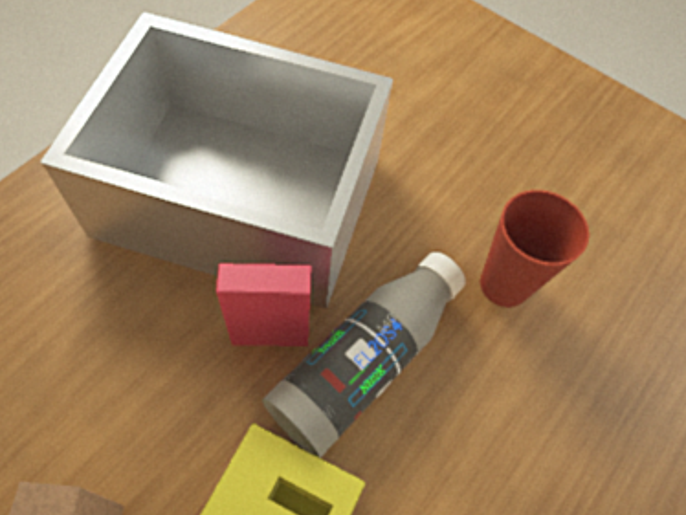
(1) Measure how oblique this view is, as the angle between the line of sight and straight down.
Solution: 29 deg
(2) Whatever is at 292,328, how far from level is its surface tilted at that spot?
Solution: 90 deg
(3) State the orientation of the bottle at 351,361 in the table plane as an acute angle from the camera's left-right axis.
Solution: 47 deg
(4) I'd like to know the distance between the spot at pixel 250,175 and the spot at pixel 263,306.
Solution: 14 cm
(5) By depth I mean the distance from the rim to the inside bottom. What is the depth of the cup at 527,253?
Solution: 7 cm
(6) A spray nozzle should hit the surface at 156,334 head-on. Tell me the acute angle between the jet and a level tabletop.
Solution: 90 deg
